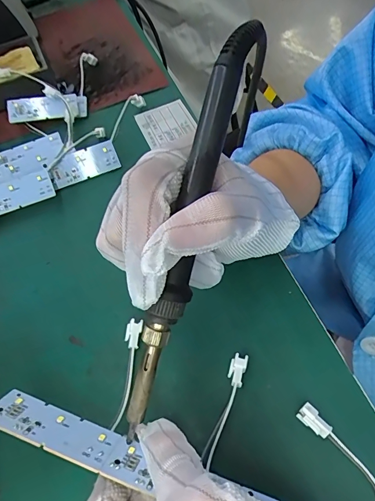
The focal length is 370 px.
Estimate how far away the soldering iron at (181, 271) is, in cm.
17.3
